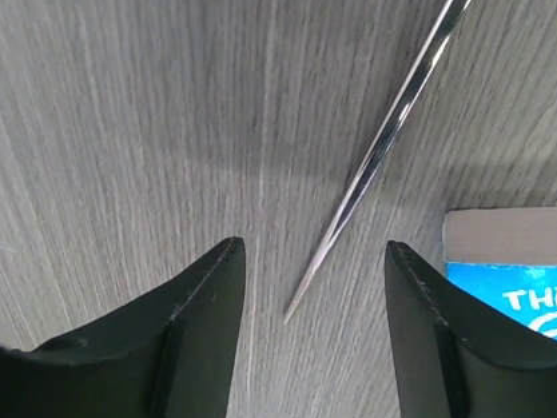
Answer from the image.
Q: Tell me how far into the scene point x=190, y=341 sits, measured from the camera. Give it in inches. Round it.
A: 4
Q: Where along the depth axis is point x=193, y=210, counting from the camera, in inches? Round it.
A: 8
Q: Which of these two is further from the camera: point x=303, y=259, point x=381, y=126?
A: point x=303, y=259
Q: Ranking point x=31, y=415 and point x=207, y=126 by distance from the camera, which comes out farther?
A: point x=207, y=126
Q: I'm checking: point x=39, y=70 further than 3.8 in from the camera? (Y/N)
A: Y
